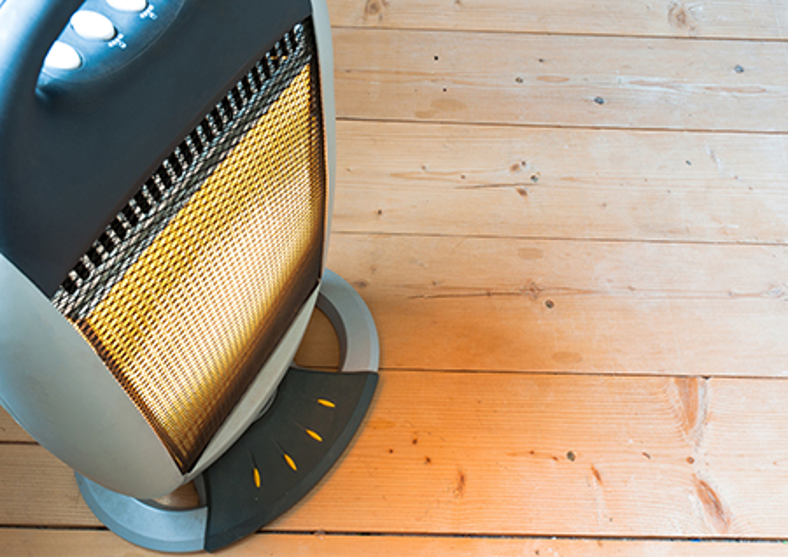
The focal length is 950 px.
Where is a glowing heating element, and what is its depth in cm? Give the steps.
Pixel: (219, 277)
Opposite edges: (146, 417), (314, 77)
Size in the image = √((314 − 146)² + (417 − 77)²) = 379 px
True size ≈ 32.0 cm
Depth = focal length × true size / size in the image = 950 × 32.0 / 379 = 80.2 cm
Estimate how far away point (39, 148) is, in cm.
61.2
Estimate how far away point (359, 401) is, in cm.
116.4
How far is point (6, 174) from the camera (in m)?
0.600
